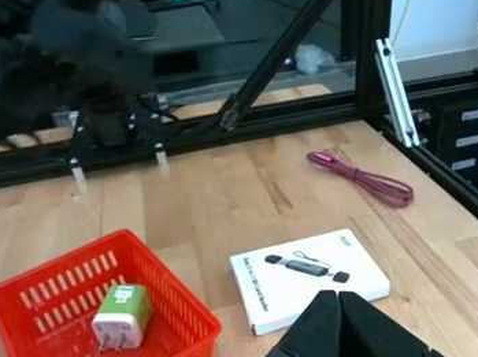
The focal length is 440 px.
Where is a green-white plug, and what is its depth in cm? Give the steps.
Position in the image: (122, 318)
Edge pixels: (121, 283), (121, 349)
Apparent size = 349 - 283 = 66 px
Real size ≈ 5.0 cm
Depth = focal length · real size / apparent size = 440 · 5.0 / 66 = 33.3 cm
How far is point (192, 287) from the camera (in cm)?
39.7
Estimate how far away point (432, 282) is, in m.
0.383
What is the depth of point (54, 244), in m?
0.462
